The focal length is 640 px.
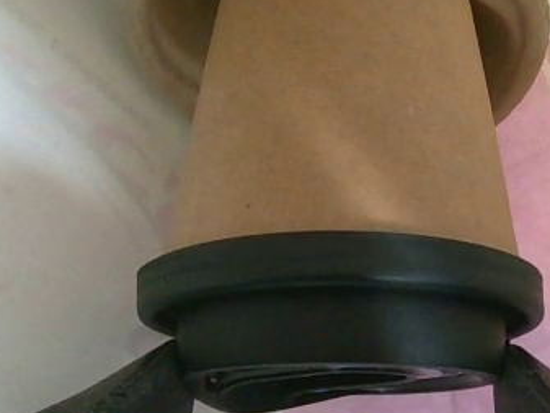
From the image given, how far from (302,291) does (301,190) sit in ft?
0.07

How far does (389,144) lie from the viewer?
127 millimetres

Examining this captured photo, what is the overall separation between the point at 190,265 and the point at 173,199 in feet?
0.43

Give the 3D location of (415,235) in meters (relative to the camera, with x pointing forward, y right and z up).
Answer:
(0.109, 0.024, -0.005)

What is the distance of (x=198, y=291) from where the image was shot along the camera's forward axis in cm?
11.5

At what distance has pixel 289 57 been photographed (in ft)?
0.47

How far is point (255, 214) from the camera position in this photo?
0.12 m

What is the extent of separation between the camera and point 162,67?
0.22m

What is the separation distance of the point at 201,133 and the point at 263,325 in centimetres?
5.4

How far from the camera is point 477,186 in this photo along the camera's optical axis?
0.13 m

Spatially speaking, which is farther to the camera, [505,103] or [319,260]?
[505,103]

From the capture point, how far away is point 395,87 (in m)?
0.14

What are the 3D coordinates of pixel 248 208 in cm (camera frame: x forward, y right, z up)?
(12.6, -0.5, 0.0)

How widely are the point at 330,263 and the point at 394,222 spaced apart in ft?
0.06

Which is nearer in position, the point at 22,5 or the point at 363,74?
the point at 363,74

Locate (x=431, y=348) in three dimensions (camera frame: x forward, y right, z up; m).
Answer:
(0.108, 0.027, -0.025)

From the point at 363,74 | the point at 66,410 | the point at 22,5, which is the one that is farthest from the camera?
the point at 22,5

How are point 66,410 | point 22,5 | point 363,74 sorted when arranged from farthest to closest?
point 22,5 → point 363,74 → point 66,410

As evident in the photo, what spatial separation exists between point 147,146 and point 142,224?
0.096ft

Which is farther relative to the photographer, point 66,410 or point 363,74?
point 363,74

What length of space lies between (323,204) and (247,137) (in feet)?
0.08

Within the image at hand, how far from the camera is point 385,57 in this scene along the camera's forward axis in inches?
5.49

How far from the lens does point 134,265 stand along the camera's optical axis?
0.25m
